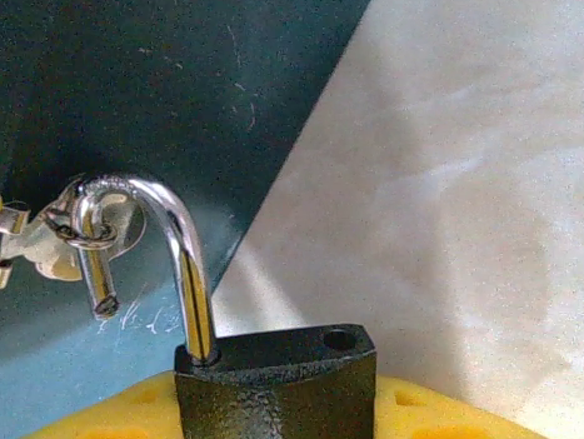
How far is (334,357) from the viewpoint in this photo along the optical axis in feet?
0.25

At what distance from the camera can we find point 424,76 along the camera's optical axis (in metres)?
0.09

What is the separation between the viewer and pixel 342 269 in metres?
0.10

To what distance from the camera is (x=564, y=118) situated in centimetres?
7.8

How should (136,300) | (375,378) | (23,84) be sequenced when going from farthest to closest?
(136,300), (375,378), (23,84)

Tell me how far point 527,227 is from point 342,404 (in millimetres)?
41

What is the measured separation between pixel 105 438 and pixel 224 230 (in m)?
0.05

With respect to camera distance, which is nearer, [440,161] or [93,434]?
[93,434]

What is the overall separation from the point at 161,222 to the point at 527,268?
58 millimetres

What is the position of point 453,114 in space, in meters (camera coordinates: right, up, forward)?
(0.028, 0.019, 0.088)

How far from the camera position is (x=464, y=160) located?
8.7cm

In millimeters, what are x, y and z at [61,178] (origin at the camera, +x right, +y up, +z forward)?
(-36, 6, 74)

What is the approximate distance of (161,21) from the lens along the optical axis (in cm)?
7.0

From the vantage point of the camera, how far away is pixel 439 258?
0.09 meters

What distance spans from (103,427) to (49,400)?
1.79 inches

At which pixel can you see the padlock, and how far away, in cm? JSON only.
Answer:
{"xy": [275, 413], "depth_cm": 7.4}

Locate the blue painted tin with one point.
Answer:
(51,36)

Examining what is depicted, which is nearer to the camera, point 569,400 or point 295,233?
point 569,400

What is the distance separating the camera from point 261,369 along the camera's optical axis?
0.07m
